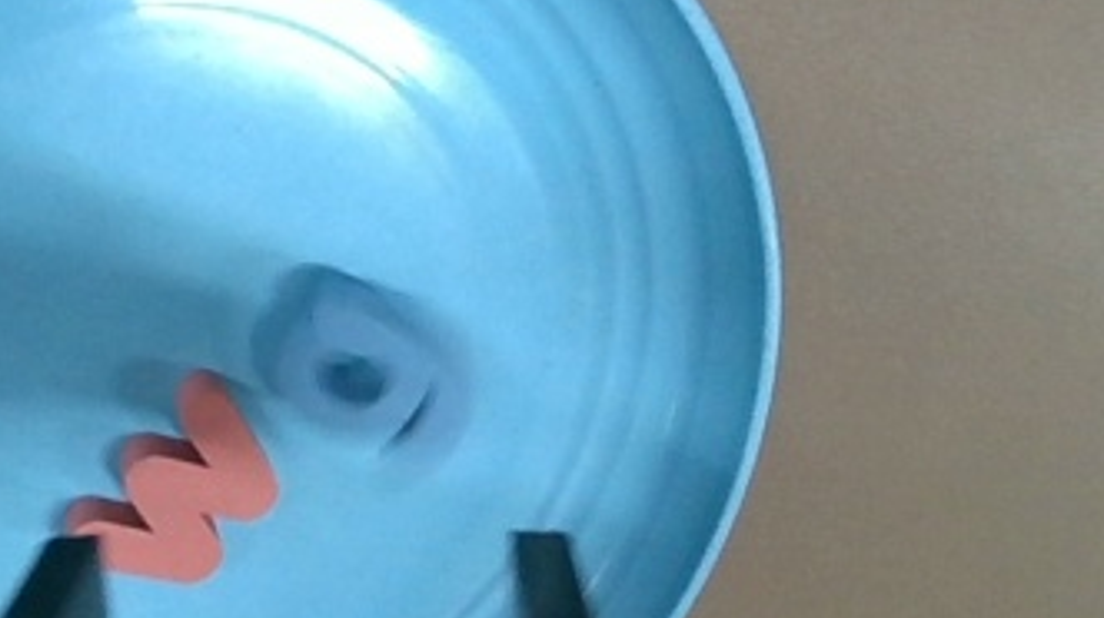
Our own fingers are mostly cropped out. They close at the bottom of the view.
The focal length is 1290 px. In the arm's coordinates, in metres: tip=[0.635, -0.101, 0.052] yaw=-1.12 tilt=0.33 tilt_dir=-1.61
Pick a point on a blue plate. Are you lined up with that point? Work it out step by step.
Blue plate: at (64, 41)
Where the gripper would land: (239, 421)
Gap right in the picture ≈ -0.022 m
Gap up in the picture ≈ 0.063 m
Picture right, in the arm's axes = (cos(yaw), sin(yaw)) = (cos(-1.12), sin(-1.12)) = (0.436, -0.900)
Picture up, in the arm's axes = (-sin(yaw), cos(yaw)) = (0.900, 0.436)
Move = gap right × picture right + gap up × picture up = -0.022 × (0.436, -0.900) + 0.063 × (0.900, 0.436) = (0.047, 0.047) m
Goal = tip + move = (0.635, -0.101) + (0.047, 0.047) = (0.682, -0.054) m
Length of the move = √(0.047² + 0.047²) = 0.066 m
Lined up (within 0.02 m)? 0.066 ≥ 0.02, so no
